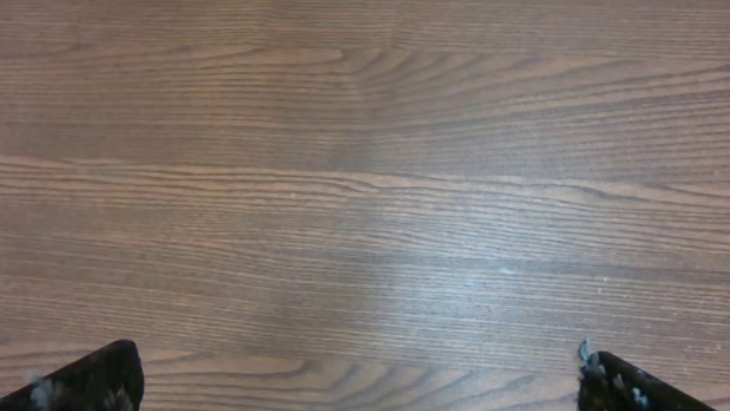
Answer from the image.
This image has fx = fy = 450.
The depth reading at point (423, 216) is 15.3 inches.
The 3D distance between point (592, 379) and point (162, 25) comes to 19.2 inches.
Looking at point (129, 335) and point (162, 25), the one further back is point (162, 25).
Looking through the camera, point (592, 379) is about 3.6 inches away.
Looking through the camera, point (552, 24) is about 16.8 inches away.
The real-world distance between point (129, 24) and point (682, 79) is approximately 21.0 inches.
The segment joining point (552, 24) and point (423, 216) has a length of 8.9 inches.
